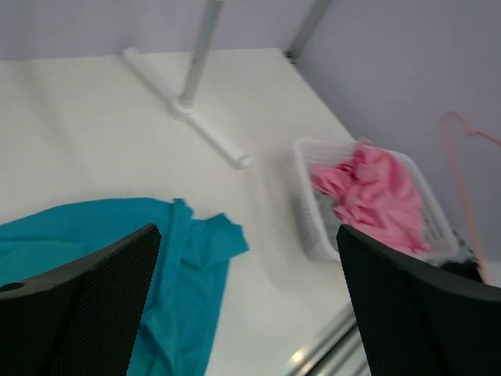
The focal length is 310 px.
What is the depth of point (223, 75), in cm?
78.3
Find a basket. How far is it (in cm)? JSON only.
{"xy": [310, 152], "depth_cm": 63.4}
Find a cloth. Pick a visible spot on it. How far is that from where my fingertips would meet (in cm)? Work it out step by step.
Where the fingertips would meet: pixel (247, 230), depth ~ 14.9 cm
Cloth: pixel (373, 188), depth ~ 58.9 cm
Forward = object depth - fingertip depth = 58.9 - 14.9 = 44.0 cm
Right of the fingertips ~ 23.7 cm
Down from the fingertips ~ -2.4 cm
Total distance = sqrt(forward**2 + right**2 + down**2) = sqrt(44.0**2 + 23.7**2 + (-2.4)**2) = 50.0 cm
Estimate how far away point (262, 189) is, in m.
0.634
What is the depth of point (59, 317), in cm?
7.0
